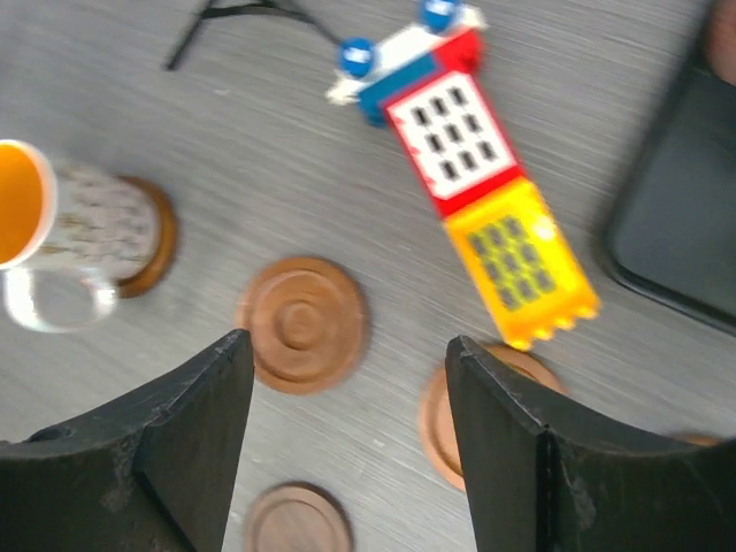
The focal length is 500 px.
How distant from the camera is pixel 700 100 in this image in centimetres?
35.6

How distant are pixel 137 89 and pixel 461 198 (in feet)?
1.049

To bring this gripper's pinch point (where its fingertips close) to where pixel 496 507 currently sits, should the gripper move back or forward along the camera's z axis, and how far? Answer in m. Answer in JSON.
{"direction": "back", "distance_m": 0.052}

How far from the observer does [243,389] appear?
0.448 ft

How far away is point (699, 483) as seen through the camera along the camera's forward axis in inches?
1.74

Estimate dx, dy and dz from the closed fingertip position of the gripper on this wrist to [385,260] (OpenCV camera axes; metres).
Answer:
(0.020, -0.032, 0.245)

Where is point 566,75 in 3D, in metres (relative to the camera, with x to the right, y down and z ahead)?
(0.150, -0.151, 0.377)

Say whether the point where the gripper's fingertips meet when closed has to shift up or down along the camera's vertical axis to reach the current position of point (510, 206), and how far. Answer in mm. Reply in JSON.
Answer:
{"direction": "up", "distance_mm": 67}

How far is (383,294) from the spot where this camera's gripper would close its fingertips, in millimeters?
244

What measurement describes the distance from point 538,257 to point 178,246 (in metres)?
0.298

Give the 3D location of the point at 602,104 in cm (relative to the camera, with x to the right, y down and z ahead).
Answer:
(17.3, -12.7, 37.1)

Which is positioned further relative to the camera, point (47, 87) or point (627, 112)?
point (47, 87)

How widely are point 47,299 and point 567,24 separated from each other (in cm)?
43.5

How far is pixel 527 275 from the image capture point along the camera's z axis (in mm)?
369

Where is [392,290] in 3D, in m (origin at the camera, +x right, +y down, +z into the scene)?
(0.019, 0.011, 0.391)

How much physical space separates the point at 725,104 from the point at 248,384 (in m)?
0.386

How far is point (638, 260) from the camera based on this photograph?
35.5 cm

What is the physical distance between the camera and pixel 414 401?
0.380m

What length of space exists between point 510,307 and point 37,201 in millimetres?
355

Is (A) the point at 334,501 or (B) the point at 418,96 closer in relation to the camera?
(B) the point at 418,96

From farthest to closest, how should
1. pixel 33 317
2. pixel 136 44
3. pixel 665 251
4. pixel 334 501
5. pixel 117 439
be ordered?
pixel 136 44 > pixel 334 501 > pixel 665 251 > pixel 33 317 > pixel 117 439

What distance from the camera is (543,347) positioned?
1.196ft

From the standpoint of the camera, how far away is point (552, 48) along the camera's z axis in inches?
15.01

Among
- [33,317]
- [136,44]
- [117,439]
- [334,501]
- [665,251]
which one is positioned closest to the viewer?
[117,439]

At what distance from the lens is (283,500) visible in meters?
0.389

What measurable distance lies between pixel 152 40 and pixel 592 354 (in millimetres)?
462
